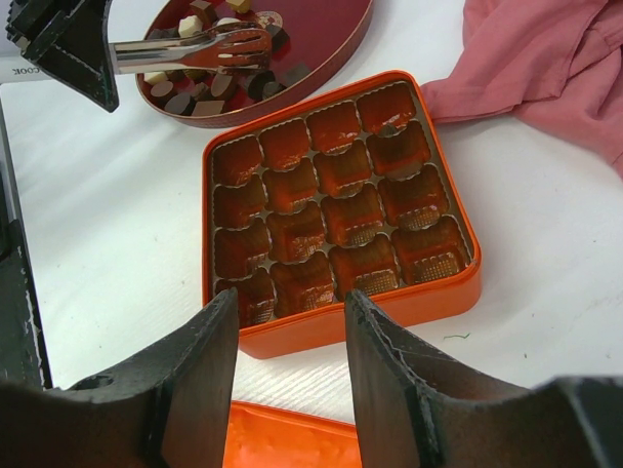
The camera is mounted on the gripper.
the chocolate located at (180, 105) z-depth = 48.0 cm.
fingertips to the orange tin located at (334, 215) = 19.9 cm.
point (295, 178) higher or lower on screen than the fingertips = Higher.
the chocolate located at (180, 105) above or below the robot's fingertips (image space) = Above.
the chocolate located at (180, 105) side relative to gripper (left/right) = Left.
